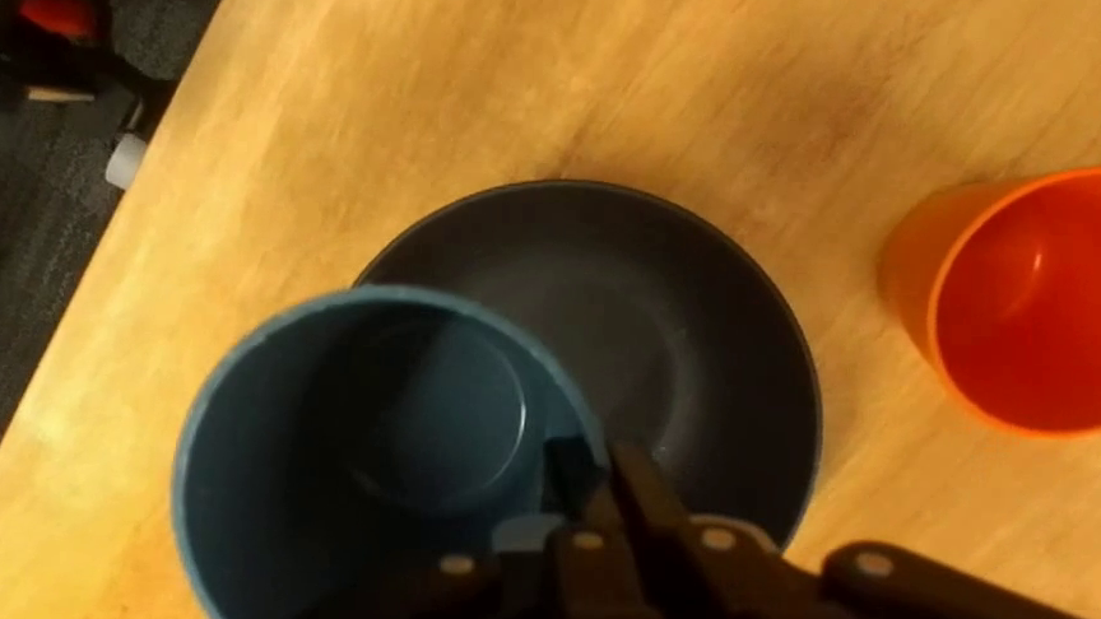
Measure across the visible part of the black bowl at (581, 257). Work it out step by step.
Physical size ~ 14.2 cm
Edge pixels: (458, 201), (820, 449)
Size in pixels = sqrt((820 - 458)**2 + (449 - 201)**2) = 439 px
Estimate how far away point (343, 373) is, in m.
0.225
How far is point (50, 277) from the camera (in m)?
1.198
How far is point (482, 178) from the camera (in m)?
0.360
